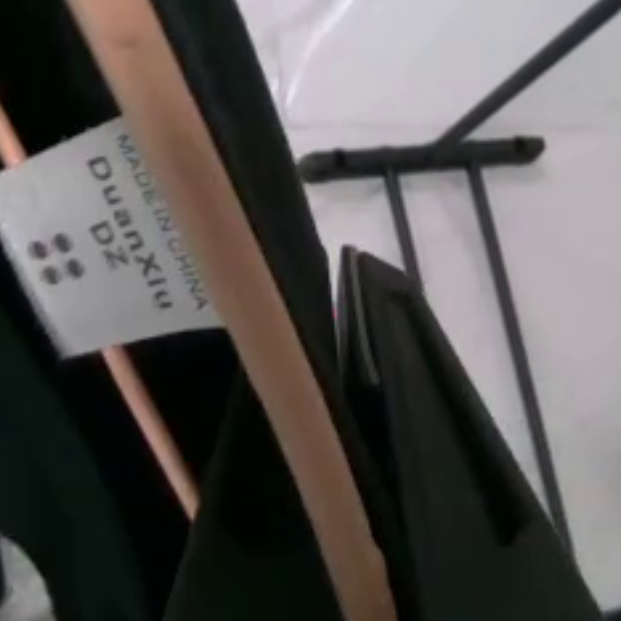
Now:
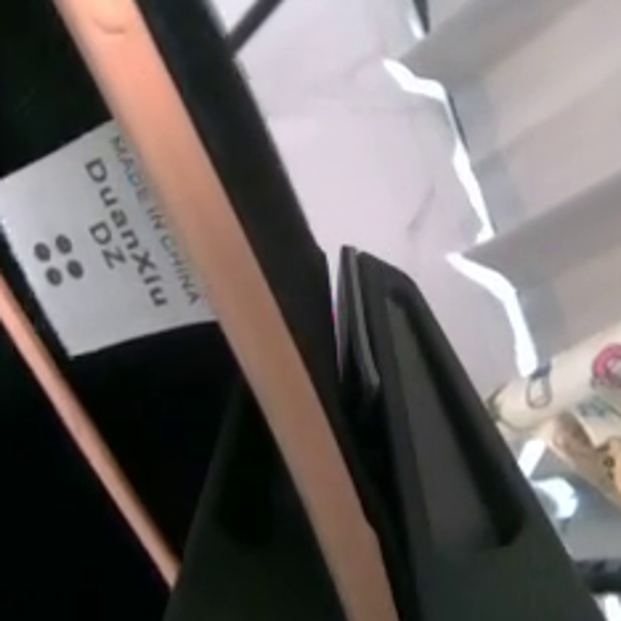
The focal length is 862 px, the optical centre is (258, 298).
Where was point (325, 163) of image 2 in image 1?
[618, 188]
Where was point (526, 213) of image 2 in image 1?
out of view
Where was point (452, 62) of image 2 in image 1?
out of view
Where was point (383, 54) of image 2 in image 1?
out of view
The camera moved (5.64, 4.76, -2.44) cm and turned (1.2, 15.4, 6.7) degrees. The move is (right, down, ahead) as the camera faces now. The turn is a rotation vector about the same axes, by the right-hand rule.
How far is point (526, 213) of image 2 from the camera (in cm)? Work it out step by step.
In image 1: out of view, so can't triangulate
Depth by eye ≈ 163.6 cm
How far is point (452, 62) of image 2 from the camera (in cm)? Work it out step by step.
In image 1: out of view, so can't triangulate
Depth by eye ≈ 166.3 cm
